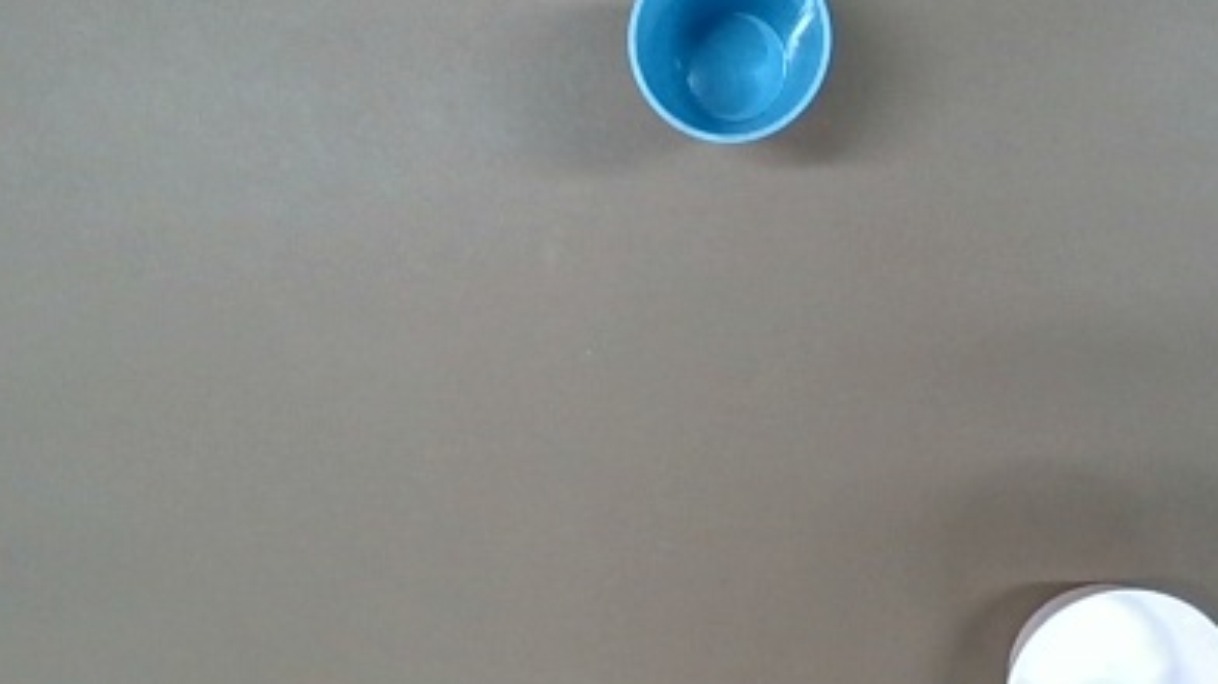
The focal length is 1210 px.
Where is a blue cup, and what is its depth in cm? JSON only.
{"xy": [731, 23], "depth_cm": 57.5}
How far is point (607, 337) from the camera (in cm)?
61.5
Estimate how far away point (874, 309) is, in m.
0.610
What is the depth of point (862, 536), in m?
0.629
